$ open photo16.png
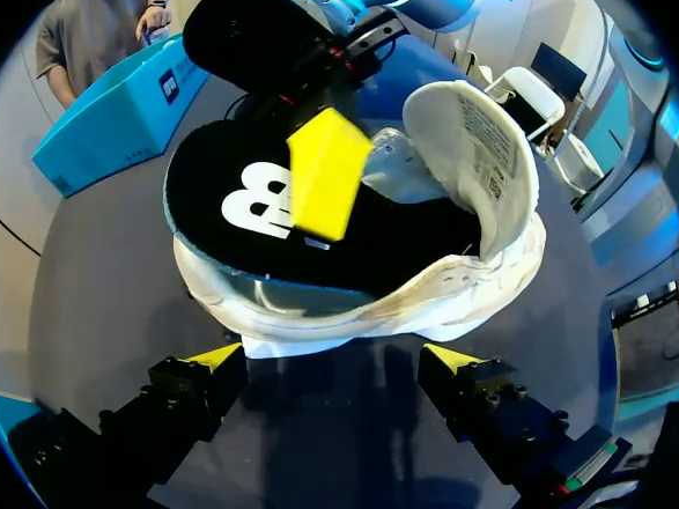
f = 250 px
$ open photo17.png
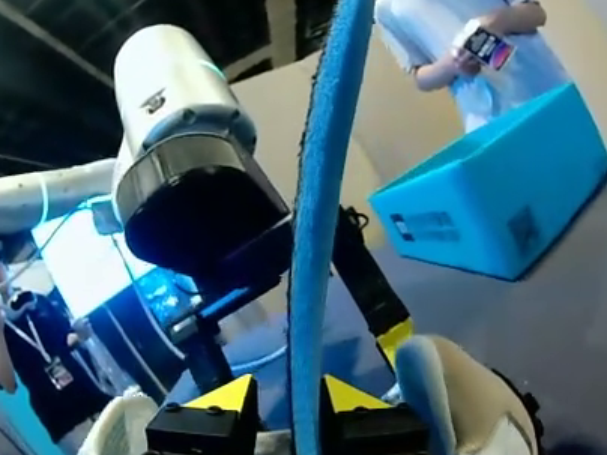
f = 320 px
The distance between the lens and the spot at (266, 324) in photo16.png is 0.101 m.
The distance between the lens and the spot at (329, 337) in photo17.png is 0.482 m.
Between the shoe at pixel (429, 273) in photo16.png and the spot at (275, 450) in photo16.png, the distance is 0.173 m.
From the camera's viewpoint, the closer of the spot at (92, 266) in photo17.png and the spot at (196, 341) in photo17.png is the spot at (196, 341) in photo17.png.
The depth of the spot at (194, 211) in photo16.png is 0.058 m.
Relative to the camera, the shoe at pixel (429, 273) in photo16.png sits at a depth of 0.089 m.
